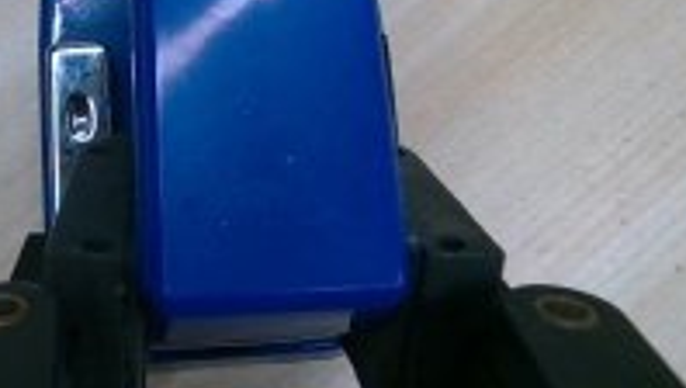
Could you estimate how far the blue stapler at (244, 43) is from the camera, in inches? 3.2
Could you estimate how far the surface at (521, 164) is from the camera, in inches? 5.7
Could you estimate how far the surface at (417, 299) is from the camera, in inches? 3.2
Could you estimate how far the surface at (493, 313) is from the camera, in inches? 3.2
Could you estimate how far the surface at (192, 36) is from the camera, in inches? 3.1
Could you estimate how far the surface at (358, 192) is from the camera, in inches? 3.1
